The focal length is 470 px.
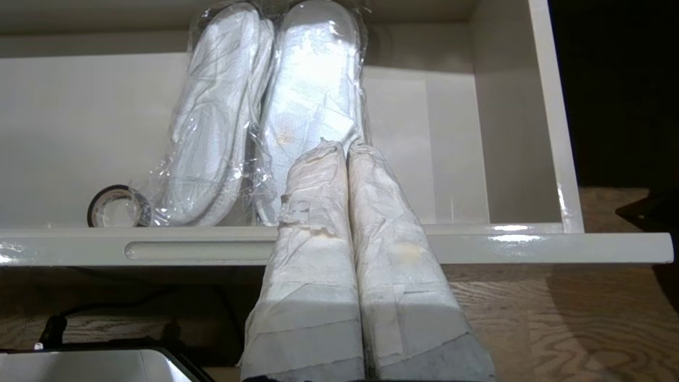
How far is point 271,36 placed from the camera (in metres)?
0.486

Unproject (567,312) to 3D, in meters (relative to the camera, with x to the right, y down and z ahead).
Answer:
(0.423, 0.225, 0.901)

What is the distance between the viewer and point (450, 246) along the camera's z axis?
1.091 ft

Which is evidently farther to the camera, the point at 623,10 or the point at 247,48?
the point at 623,10

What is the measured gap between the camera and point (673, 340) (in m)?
0.902

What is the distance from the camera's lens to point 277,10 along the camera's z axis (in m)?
0.523

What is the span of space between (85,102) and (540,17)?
1.603 ft

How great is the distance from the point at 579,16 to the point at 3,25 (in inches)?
42.88

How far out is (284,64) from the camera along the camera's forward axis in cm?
49.6

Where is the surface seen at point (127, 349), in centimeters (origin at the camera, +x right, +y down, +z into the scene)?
(-28.3, 21.1, 60.7)

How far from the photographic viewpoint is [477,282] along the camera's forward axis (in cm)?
90.8

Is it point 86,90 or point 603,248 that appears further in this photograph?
point 86,90

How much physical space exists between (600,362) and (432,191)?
0.603m

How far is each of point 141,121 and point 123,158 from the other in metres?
0.048

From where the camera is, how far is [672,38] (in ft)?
3.455

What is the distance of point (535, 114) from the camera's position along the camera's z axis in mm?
404

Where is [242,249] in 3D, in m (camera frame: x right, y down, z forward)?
(-0.063, 0.039, 0.305)

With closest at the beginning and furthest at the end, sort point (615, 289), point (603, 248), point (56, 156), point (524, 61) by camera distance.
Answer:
point (603, 248), point (524, 61), point (56, 156), point (615, 289)

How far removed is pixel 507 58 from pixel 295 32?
0.721 ft

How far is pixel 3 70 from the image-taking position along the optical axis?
1.777ft

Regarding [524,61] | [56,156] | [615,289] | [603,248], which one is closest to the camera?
[603,248]

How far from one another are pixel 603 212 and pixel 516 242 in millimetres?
718
